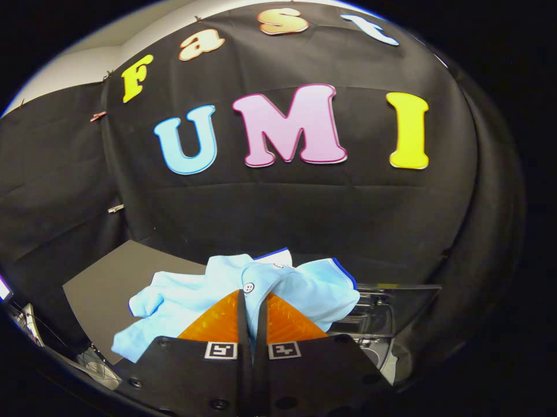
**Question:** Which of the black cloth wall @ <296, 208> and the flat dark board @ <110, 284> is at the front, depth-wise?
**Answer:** flat dark board

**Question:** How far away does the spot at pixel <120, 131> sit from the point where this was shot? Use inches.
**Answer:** 28.8

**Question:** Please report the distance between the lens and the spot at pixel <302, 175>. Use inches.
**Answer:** 26.3

